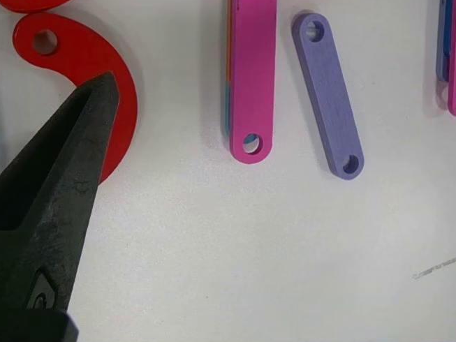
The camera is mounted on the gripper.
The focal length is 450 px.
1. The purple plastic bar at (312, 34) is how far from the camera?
approx. 0.217 m
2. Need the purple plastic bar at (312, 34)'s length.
approx. 0.087 m
